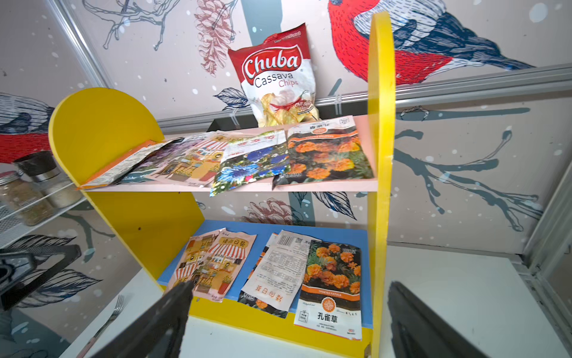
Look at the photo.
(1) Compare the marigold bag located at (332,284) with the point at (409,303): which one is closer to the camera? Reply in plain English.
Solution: Between the marigold bag located at (332,284) and the point at (409,303), the one more in the foreground is the point at (409,303).
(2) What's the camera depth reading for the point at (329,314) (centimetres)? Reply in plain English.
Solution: The estimated depth of the point at (329,314) from the camera is 35.0 cm.
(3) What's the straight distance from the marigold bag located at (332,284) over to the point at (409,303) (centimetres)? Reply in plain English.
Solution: The estimated distance from the point at (409,303) to the marigold bag located at (332,284) is 35.5 cm.
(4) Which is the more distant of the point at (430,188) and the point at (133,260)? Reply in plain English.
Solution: Comparing the point at (133,260) and the point at (430,188), the more distant object is the point at (133,260).
